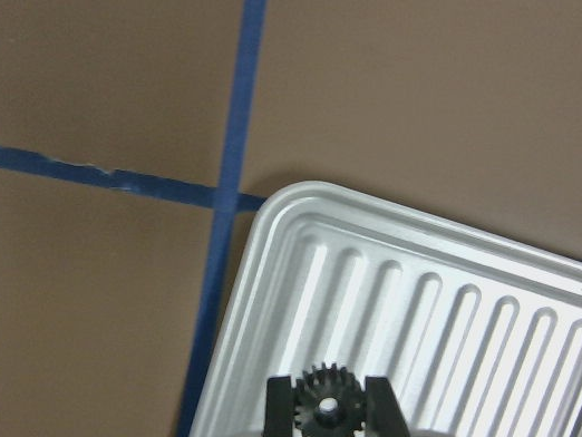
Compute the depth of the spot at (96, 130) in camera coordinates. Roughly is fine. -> approx. 23 cm
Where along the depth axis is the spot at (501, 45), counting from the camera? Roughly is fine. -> approx. 24 cm
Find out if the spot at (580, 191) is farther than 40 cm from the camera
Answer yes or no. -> no
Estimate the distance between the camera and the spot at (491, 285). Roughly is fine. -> approx. 25 cm
